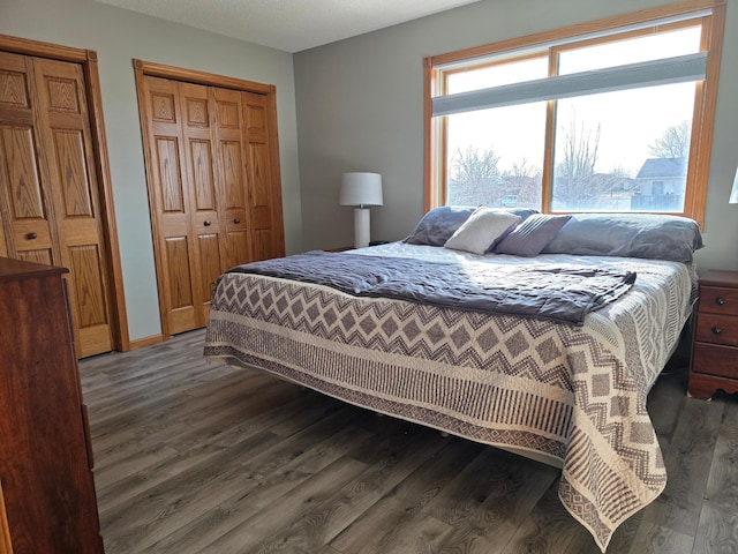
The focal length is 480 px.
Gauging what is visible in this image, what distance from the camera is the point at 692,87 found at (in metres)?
2.81

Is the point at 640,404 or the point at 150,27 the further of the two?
the point at 150,27

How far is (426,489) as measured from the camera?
1.80 m

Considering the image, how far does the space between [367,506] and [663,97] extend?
2.90 meters

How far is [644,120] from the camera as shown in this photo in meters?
3.00

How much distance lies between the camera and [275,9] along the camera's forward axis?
3.41 m

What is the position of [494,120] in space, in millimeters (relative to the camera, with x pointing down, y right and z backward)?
(-1179, 944, -3594)

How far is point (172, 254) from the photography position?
3799 mm

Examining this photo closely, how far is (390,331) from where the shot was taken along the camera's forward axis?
1.83 m

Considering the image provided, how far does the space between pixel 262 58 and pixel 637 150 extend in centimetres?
313

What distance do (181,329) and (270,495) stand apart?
8.08 feet

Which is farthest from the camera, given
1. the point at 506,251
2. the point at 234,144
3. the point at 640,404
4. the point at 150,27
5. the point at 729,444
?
the point at 234,144

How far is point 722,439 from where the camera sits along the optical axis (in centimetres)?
209

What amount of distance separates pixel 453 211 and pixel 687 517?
2331mm

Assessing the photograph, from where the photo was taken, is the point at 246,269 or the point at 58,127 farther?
the point at 58,127

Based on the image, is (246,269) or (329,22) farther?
(329,22)

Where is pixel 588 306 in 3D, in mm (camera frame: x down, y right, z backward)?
(93, 698, -1513)

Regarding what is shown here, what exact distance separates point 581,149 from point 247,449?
280 cm

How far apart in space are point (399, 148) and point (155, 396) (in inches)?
102

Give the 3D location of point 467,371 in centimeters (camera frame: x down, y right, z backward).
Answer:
(32, 34, -163)

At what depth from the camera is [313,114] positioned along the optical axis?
176 inches

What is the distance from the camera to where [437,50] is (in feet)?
12.0

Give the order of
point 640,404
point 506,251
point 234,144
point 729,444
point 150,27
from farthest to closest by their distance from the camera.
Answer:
1. point 234,144
2. point 150,27
3. point 506,251
4. point 729,444
5. point 640,404
